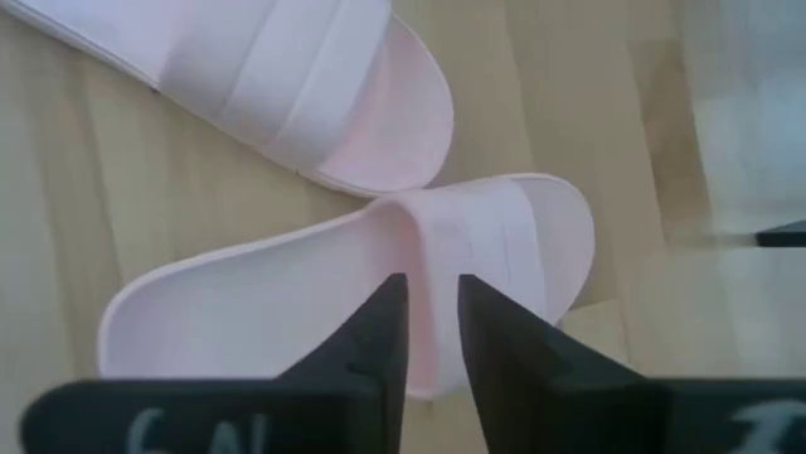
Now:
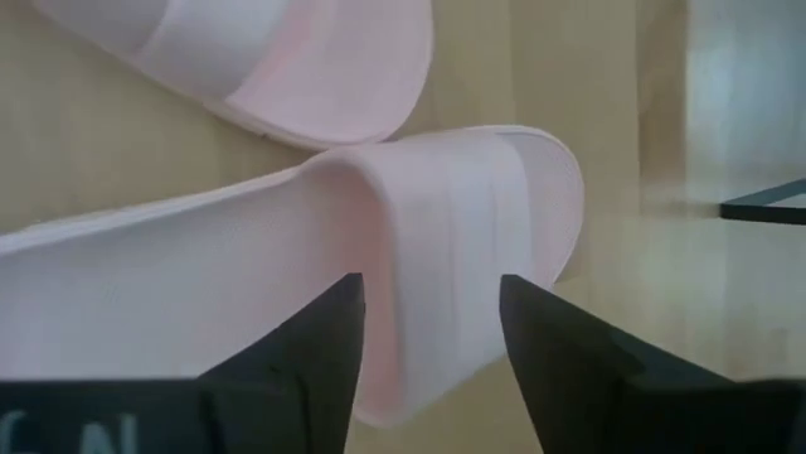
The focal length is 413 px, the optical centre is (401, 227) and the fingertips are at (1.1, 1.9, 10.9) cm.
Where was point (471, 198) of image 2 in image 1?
[486, 229]
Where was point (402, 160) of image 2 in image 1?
[434, 202]
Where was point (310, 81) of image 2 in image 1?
[371, 150]
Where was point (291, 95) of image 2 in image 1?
[358, 161]
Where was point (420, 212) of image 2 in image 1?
[446, 238]
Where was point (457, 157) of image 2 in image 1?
[476, 193]
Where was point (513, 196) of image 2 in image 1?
[521, 227]
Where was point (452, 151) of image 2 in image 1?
[472, 190]
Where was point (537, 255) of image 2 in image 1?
[550, 279]
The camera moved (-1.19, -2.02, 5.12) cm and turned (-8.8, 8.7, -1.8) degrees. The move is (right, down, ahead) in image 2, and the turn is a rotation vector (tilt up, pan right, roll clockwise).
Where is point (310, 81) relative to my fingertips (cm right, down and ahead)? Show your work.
Same point in image 1: (371, 150)
Lens distortion: small
Without the rotation = (371, 150) rotated by (8.8, -8.7, 1.8) degrees = (308, 77)
Parallax in y = 77 − 81 = -4 px, too small to triangulate
Estimated depth ≈ 15.1 cm
Right of the camera = (x − centre x) × depth / focal length = (310 − 401) × 15.1 / 413 = -3.3 cm
Down from the camera = (y − centre y) × depth / focal length = (81 − 227) × 15.1 / 413 = -5.3 cm
From the fingertips = (right, down, depth) − fingertips = (-3.3, -5.3, 15.1) − (1.1, 1.9, 10.9) = (-4.4, -7.2, 4.2) cm
Between the fingers? no
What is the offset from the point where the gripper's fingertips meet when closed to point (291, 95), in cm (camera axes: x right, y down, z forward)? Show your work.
Same point in image 1: (358, 161)
Lens distortion: small
Without the rotation = (358, 161) rotated by (8.8, -8.7, 1.8) degrees = (293, 88)
Parallax in y = 88 − 95 = -7 px, too small to triangulate
Estimated depth ≈ 14.9 cm
Right of the camera = (x − centre x) × depth / focal length = (291 − 401) × 14.9 / 413 = -4.0 cm
Down from the camera = (y − centre y) × depth / focal length = (95 − 227) × 14.9 / 413 = -4.8 cm
From the fingertips = (right, down, depth) − fingertips = (-4.0, -4.8, 14.9) − (1.1, 1.9, 10.9) = (-5.1, -6.7, 4.0) cm
Between the fingers? no
